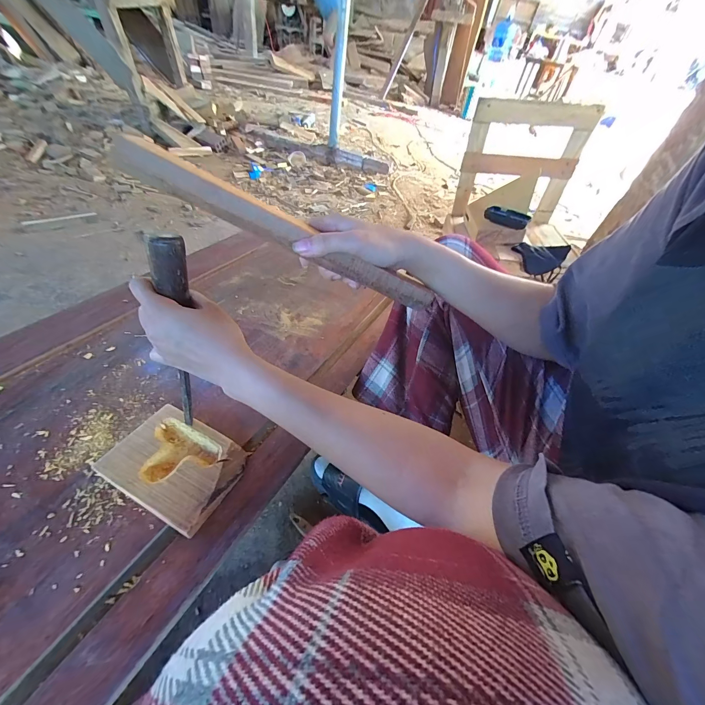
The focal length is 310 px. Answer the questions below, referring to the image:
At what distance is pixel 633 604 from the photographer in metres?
0.11

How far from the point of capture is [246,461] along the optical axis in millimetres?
402

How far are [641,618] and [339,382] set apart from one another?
42.8 cm

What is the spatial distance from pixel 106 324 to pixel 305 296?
0.36 meters

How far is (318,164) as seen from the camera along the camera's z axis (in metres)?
2.01

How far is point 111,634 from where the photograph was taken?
282 mm

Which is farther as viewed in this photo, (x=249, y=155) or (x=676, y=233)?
(x=249, y=155)

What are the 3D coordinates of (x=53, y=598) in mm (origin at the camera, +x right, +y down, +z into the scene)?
(-283, 233, 295)

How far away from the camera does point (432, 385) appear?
1.542 ft

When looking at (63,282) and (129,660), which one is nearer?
(129,660)

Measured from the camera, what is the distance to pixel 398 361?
0.51 metres

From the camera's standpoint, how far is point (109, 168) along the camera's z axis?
58.56 inches

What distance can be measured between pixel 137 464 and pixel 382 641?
0.40 meters

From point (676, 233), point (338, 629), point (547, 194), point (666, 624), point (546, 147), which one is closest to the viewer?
point (338, 629)

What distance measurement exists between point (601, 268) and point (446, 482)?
0.814ft

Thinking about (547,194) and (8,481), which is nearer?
(8,481)

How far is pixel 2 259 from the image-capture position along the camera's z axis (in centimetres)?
95.6

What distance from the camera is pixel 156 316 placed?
0.921ft

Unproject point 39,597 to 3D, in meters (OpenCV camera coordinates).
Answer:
(-0.295, 0.231, 0.294)

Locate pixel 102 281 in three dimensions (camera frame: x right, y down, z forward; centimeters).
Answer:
(-74.3, -21.1, 92.5)

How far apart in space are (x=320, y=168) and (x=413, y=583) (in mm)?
2261

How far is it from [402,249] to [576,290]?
18.5cm

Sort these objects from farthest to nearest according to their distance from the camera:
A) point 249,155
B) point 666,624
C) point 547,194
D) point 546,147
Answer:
point 249,155
point 547,194
point 546,147
point 666,624
